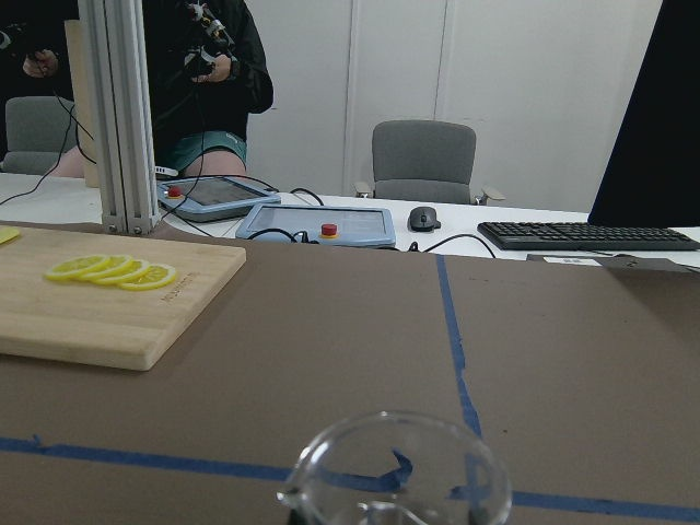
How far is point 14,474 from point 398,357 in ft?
0.885

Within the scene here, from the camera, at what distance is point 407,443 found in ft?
0.842

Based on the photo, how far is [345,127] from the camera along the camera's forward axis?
250.0cm

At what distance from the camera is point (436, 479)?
24.1 cm

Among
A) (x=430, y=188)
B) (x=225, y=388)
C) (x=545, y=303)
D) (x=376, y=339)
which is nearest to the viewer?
(x=225, y=388)

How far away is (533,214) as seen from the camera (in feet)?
4.162

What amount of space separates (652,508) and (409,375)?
6.86 inches

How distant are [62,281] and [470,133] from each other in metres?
1.903

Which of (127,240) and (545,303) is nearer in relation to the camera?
(545,303)

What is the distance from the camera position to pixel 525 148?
249.9 cm

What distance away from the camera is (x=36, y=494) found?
10.62 inches

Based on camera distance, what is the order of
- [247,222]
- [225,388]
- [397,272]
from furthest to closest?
[247,222] > [397,272] > [225,388]

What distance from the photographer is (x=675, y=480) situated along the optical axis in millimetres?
305

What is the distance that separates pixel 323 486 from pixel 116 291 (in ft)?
1.034

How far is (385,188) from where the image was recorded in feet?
6.941

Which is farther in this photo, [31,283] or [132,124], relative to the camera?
[132,124]

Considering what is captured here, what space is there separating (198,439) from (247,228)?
67.6 centimetres

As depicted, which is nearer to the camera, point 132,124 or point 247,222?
point 132,124

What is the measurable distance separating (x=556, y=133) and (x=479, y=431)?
242.6 centimetres

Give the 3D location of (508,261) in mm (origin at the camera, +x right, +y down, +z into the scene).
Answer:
(200, 2, 646)

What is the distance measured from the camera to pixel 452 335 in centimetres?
45.9

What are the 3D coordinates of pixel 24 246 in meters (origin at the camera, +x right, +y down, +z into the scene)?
(-0.362, -0.016, 0.558)

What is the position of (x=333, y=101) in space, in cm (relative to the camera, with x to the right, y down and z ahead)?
(-8.9, -77.6, 245.9)
